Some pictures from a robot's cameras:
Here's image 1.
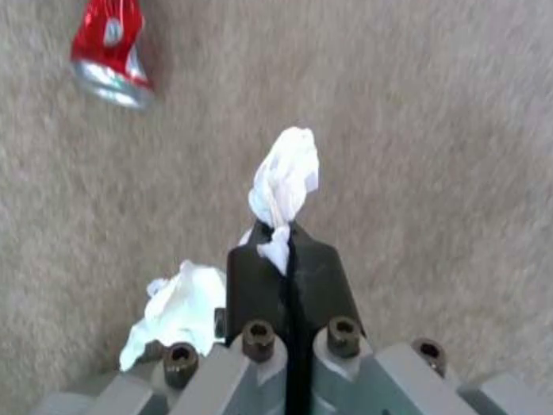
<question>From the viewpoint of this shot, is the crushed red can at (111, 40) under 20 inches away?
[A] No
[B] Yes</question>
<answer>[B] Yes</answer>
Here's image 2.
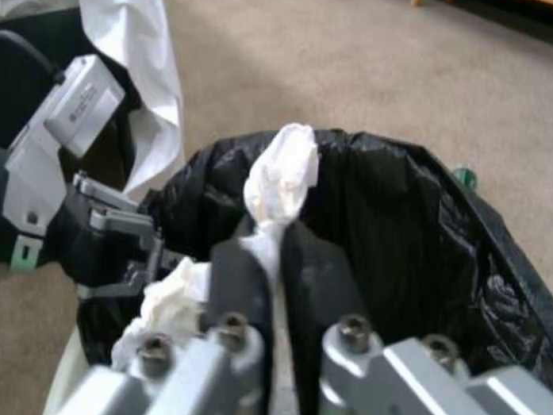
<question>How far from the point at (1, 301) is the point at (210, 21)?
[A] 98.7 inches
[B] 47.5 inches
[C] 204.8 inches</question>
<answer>[B] 47.5 inches</answer>
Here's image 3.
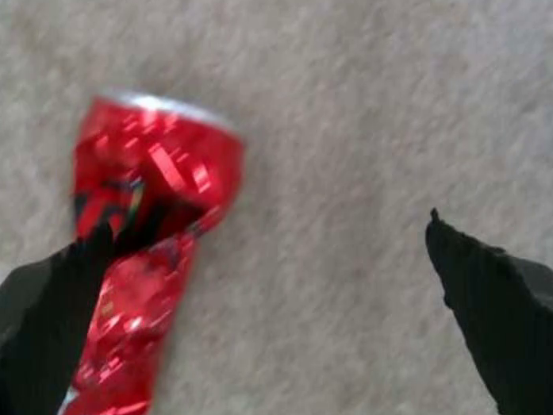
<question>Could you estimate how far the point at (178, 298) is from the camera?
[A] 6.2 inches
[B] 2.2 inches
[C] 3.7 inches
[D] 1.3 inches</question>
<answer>[A] 6.2 inches</answer>
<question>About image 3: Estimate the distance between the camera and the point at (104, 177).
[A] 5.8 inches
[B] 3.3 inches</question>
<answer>[A] 5.8 inches</answer>
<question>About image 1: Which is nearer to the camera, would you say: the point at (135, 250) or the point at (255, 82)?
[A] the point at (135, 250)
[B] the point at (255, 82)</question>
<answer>[B] the point at (255, 82)</answer>
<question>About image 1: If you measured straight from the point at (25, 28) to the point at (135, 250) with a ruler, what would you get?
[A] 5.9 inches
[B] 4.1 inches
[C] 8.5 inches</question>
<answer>[A] 5.9 inches</answer>
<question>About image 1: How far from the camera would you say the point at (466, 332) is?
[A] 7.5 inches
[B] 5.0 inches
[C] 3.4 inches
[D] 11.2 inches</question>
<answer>[D] 11.2 inches</answer>
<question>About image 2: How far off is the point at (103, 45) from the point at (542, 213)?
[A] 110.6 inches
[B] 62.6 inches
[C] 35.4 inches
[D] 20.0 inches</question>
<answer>[C] 35.4 inches</answer>
